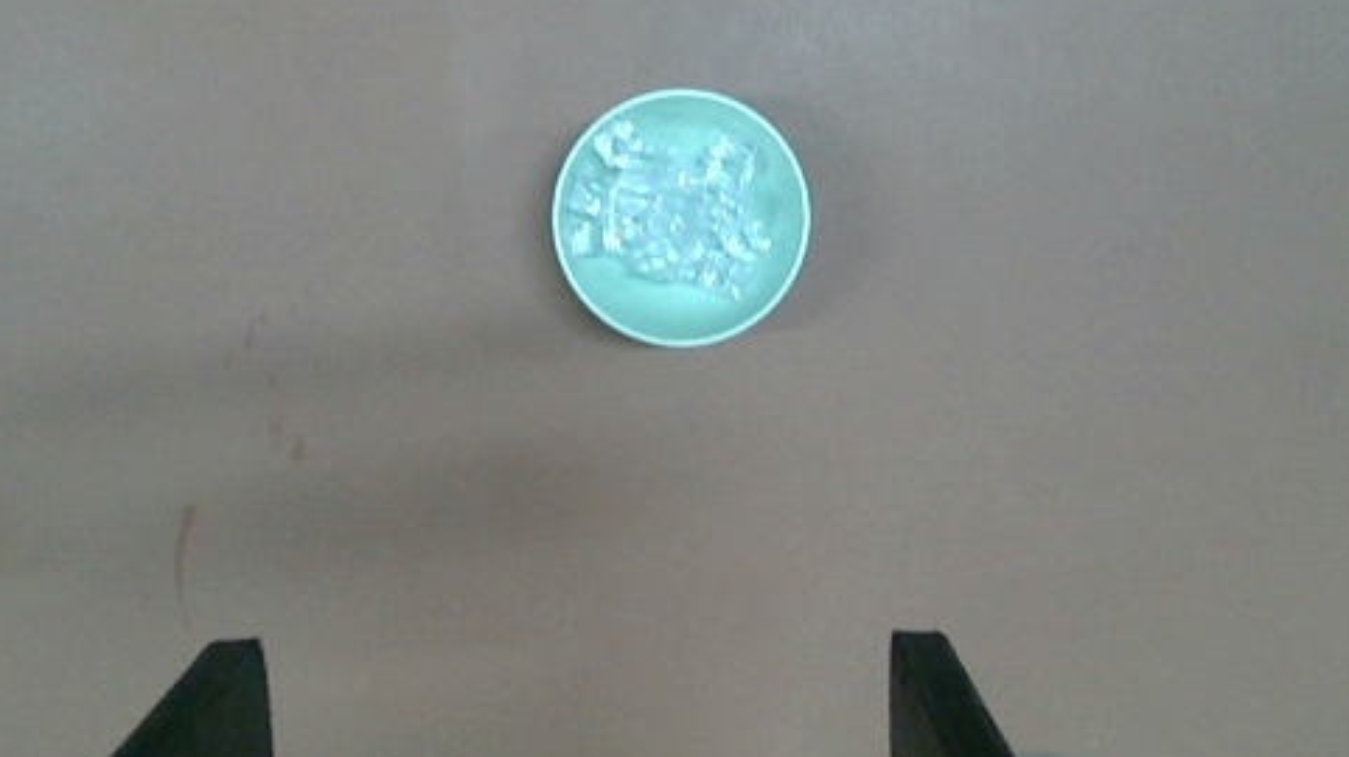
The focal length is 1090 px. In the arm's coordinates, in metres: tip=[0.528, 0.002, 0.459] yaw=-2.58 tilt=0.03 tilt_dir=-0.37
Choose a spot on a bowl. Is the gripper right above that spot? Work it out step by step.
Bowl: at (660, 312)
Where the gripper would land: (638, 298)
Error right in the picture ~ 0.012 m
Error up in the picture ~ -0.007 m
Picture right, in the arm's axes = (cos(yaw), sin(yaw)) = (cos(-2.58), sin(-2.58)) = (-0.846, -0.533)
Picture up, in the arm's axes = (-sin(yaw), cos(yaw)) = (0.533, -0.846)
Move = error right * picture right + error up * picture up = 0.012 * (-0.846, -0.533) + (-0.007) * (0.533, -0.846) = (-0.014, 0.000) m
Target = tip + move = (0.528, 0.002) + (-0.014, 0.000) = (0.514, 0.002) m
Length of the move = sqrt((-0.014)**2 + 0.000**2) = 0.014 m
Lined up (within 0.02 m)? 0.014 < 0.02, so yes
